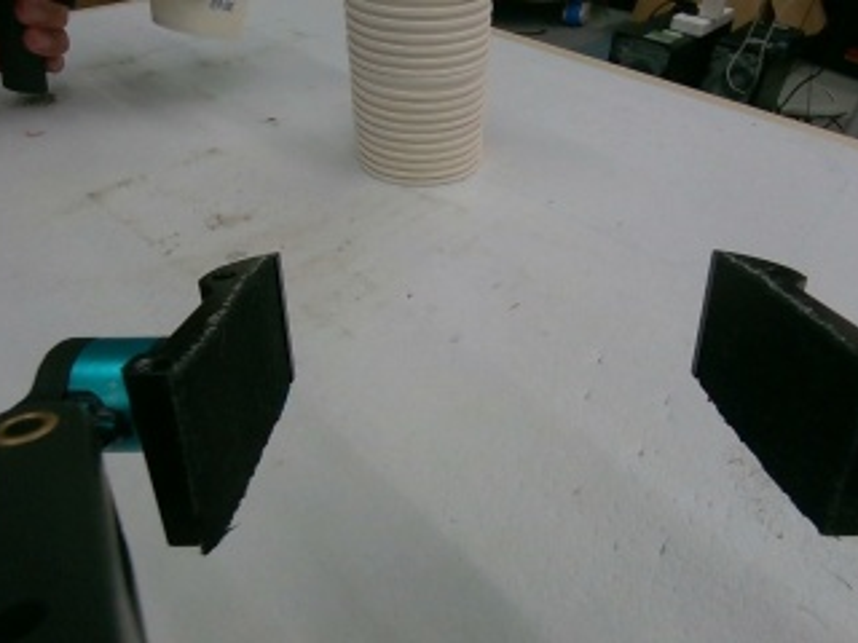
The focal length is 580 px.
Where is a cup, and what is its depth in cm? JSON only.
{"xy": [416, 38], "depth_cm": 26.3}
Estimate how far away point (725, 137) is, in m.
0.369
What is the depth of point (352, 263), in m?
0.260
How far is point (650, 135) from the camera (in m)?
0.370
